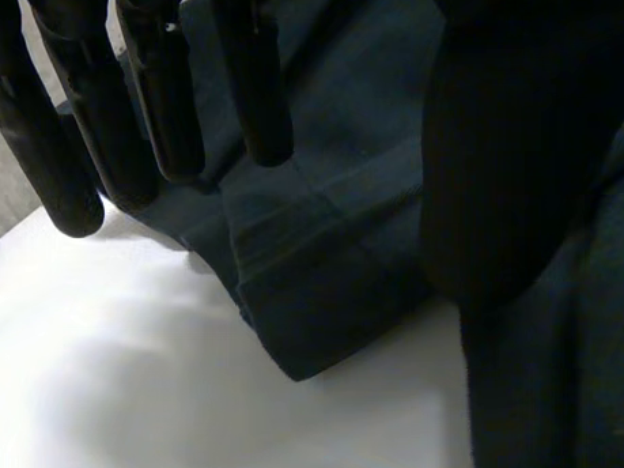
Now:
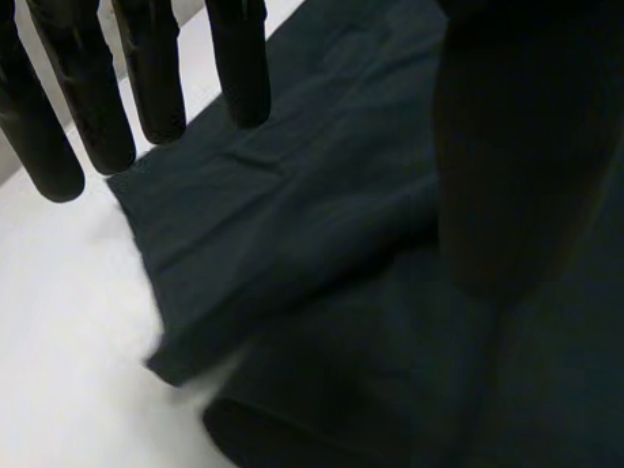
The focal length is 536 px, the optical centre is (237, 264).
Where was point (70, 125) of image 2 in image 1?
hidden
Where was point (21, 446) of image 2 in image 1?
out of view
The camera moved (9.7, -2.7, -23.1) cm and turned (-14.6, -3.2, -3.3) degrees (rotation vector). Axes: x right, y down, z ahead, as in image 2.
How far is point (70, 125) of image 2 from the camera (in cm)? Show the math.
Match in image 1: hidden, so can't triangulate
Depth ≈ 73.0 cm
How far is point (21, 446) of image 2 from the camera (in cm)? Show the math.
Match in image 1: out of view, so can't triangulate
Depth ≈ 31.5 cm
